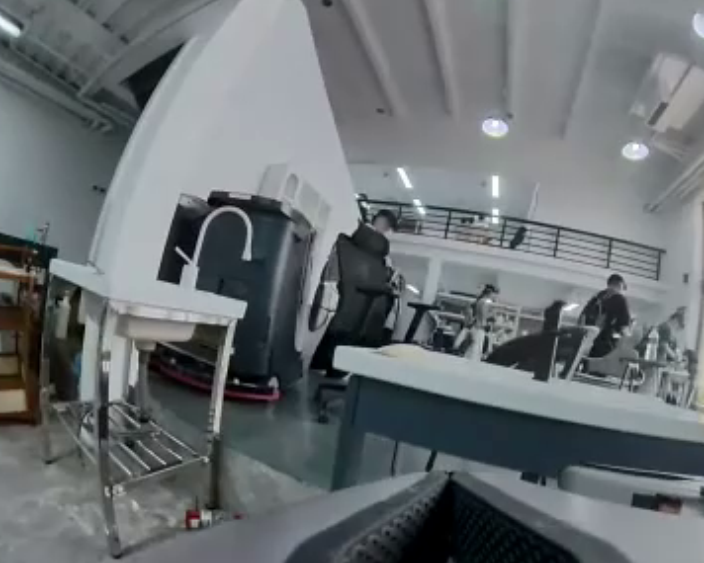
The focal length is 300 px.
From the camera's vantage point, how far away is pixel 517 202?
254.13 inches

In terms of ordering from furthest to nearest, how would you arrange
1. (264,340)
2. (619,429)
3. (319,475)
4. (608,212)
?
1. (608,212)
2. (264,340)
3. (319,475)
4. (619,429)

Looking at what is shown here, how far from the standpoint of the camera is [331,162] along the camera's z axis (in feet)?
13.384

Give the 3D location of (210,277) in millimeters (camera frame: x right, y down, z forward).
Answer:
(-724, -32, 1571)

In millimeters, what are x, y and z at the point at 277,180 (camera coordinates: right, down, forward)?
(-751, -996, 3071)

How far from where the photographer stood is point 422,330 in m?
2.122

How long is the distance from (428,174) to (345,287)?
23.319ft

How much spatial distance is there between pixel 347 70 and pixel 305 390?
6976 millimetres

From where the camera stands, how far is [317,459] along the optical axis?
3.304ft

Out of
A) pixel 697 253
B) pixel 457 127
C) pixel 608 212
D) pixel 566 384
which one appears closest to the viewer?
pixel 566 384

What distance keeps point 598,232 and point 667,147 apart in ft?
7.748

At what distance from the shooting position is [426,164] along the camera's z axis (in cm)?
720.9

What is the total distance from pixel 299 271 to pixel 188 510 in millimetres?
1275

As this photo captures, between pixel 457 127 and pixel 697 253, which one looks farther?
pixel 457 127

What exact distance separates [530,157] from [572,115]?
4.472ft

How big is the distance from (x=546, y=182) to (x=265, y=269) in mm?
6832

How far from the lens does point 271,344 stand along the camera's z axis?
60.88 inches

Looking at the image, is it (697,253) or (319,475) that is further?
(697,253)

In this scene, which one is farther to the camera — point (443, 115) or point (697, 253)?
point (443, 115)

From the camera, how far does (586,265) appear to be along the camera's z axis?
16.464 feet

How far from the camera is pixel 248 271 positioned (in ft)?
5.103

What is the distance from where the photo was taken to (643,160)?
470.6 centimetres

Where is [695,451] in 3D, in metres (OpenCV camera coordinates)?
(0.432, 0.213, 0.183)
